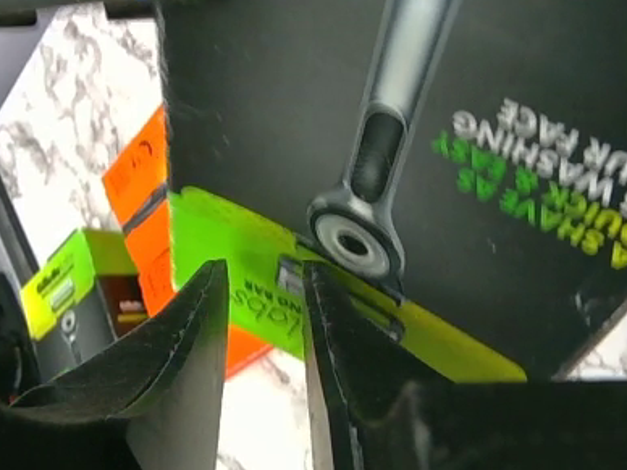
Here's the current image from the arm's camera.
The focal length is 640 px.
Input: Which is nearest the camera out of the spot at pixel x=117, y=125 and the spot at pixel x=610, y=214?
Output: the spot at pixel x=610, y=214
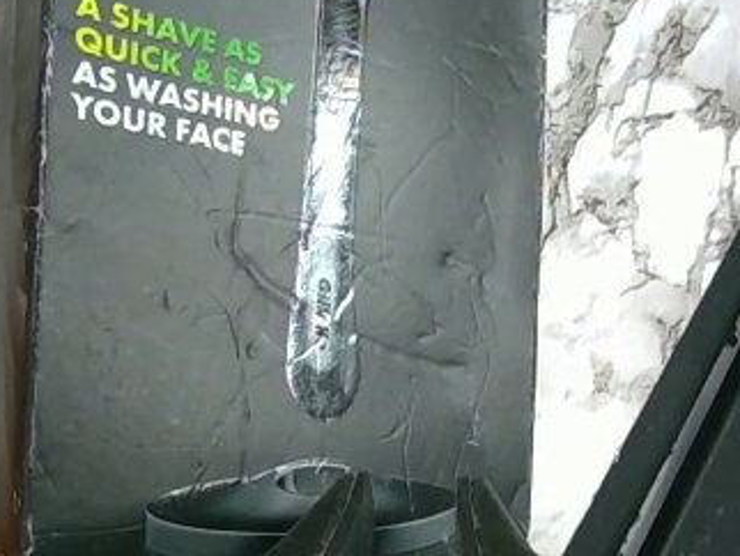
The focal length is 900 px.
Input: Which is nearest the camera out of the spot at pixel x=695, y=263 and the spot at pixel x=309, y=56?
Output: the spot at pixel x=309, y=56
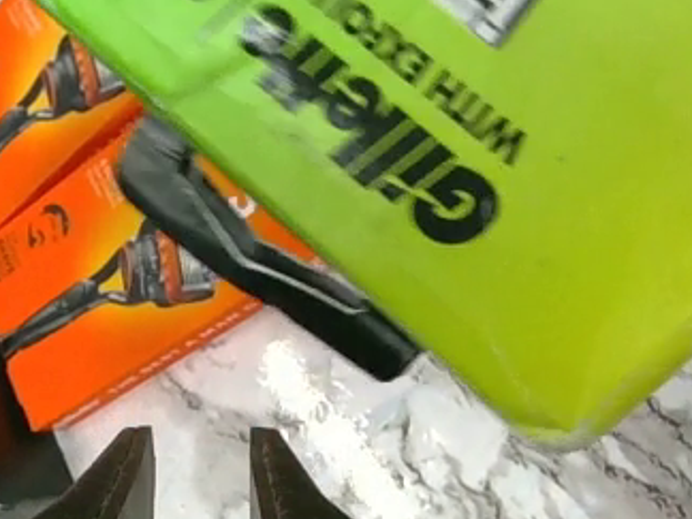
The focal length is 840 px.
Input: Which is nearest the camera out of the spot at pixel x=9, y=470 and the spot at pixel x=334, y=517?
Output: the spot at pixel x=334, y=517
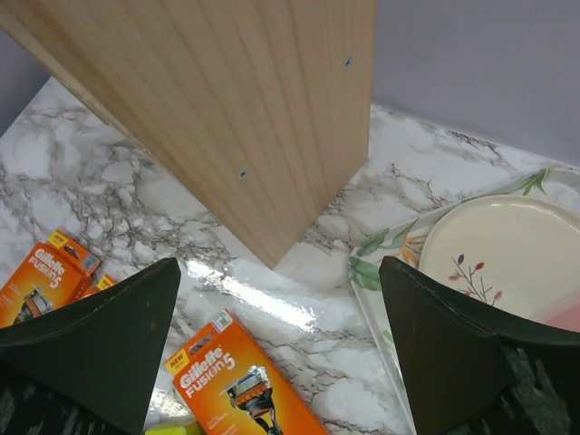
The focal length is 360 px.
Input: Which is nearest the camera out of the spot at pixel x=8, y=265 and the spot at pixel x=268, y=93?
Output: the spot at pixel x=268, y=93
